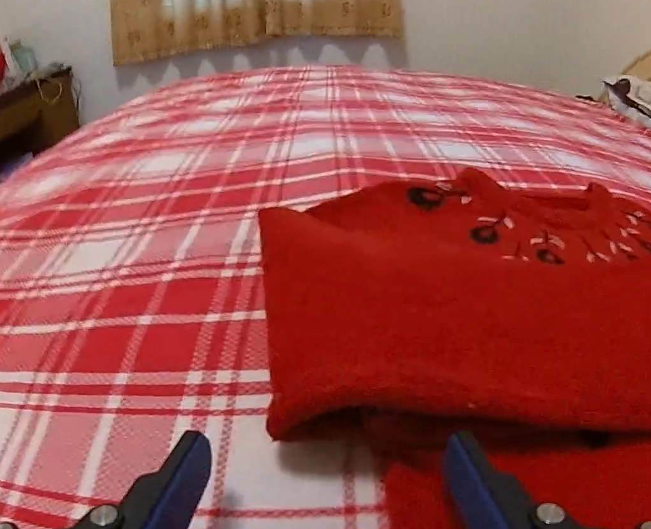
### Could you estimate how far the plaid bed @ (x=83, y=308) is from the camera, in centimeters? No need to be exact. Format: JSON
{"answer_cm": 21}

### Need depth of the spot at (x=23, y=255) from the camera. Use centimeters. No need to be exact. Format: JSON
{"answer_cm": 26}

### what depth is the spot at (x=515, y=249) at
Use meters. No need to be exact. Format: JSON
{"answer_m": 0.24}

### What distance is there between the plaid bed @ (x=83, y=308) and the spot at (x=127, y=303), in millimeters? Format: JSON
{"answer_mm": 33}

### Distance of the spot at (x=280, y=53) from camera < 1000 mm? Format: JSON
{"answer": false}

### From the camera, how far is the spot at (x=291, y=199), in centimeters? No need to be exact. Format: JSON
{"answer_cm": 30}

